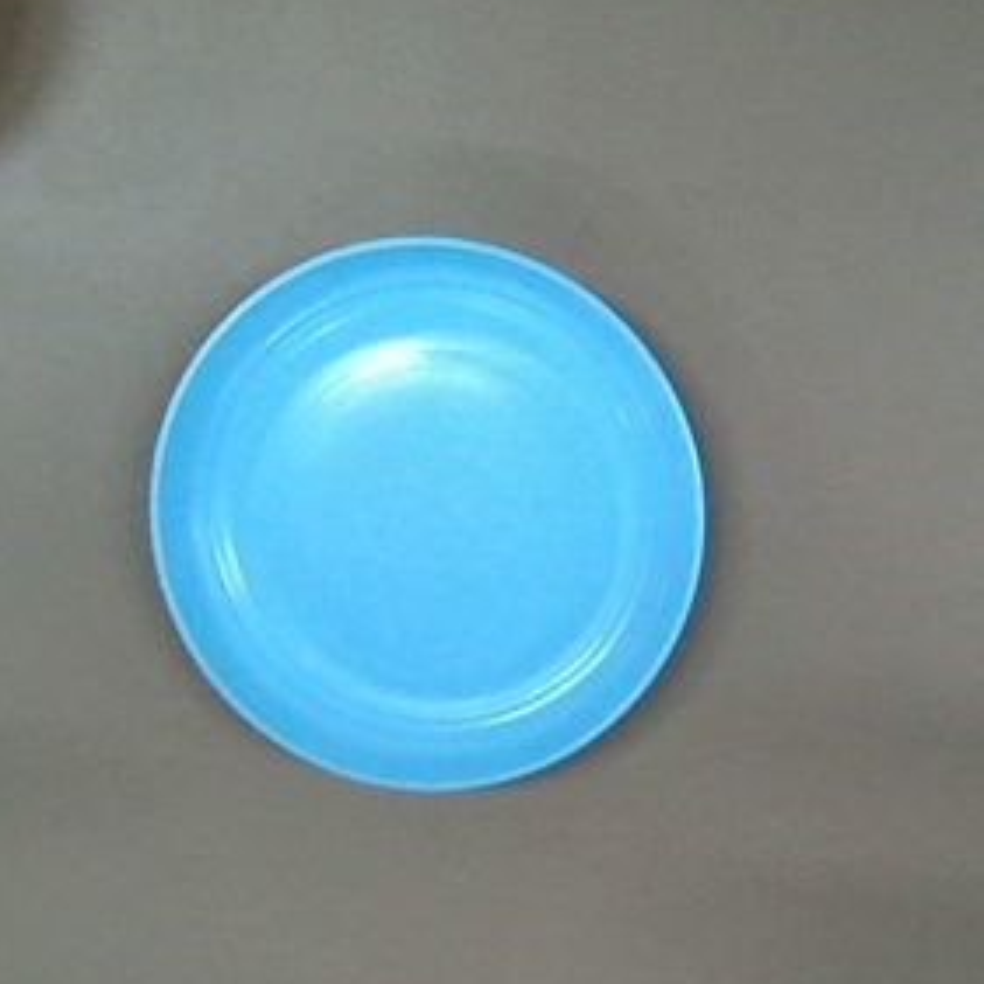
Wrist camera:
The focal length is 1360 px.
How wide is the blue plate from the gripper's point of view in centimetres? Format: JSON
Answer: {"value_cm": 19.9}
